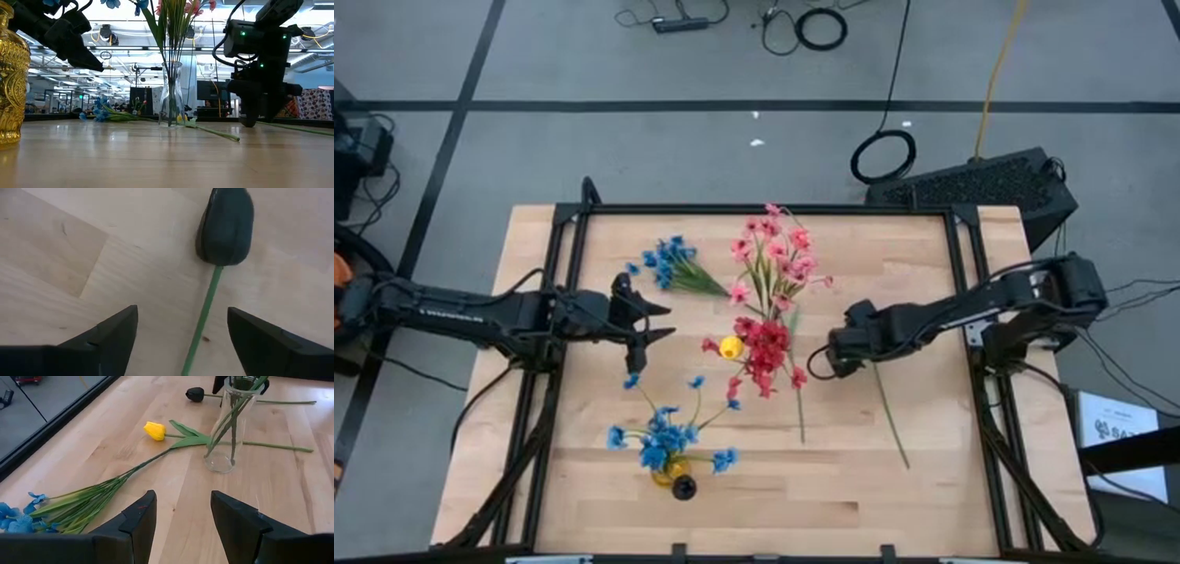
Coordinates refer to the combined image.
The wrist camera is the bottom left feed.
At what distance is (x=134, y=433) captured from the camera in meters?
0.367

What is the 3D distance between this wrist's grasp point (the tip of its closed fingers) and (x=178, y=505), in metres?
0.152

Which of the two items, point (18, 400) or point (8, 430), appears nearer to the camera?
point (8, 430)

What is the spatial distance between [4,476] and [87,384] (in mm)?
2589

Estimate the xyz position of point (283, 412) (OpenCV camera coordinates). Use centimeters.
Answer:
(28.3, -14.5, 41.0)

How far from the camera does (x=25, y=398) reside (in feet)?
7.188

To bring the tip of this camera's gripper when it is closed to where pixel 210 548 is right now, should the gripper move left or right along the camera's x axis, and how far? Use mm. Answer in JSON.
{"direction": "right", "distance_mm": 45}

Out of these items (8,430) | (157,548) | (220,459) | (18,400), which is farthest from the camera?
(18,400)

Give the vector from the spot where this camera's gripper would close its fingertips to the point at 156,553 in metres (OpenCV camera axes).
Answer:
(-0.026, 0.086, 0.106)

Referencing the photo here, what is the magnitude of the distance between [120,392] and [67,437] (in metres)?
0.212

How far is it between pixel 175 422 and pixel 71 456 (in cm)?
22.1

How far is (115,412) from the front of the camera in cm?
42.1

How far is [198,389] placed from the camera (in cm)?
42.6

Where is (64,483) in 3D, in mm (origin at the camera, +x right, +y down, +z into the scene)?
(-177, 20, 286)

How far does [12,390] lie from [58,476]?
114.09 inches

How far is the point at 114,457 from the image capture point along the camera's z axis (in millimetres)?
323

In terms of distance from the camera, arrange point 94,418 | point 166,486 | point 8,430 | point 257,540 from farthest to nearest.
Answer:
point 8,430 > point 94,418 > point 166,486 > point 257,540

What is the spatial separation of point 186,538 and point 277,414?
0.377m

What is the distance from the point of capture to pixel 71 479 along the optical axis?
0.290 m

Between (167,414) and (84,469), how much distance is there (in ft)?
0.751

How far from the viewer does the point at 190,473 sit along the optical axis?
0.296 meters

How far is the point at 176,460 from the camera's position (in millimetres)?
315

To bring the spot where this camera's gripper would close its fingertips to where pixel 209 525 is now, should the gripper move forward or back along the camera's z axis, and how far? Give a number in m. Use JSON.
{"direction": "forward", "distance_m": 0.128}

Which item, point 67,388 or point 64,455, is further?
point 67,388

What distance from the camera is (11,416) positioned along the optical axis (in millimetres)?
1953

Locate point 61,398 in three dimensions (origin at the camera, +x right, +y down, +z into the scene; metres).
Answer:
(-1.366, -0.936, 2.144)

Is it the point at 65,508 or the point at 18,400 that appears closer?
the point at 65,508
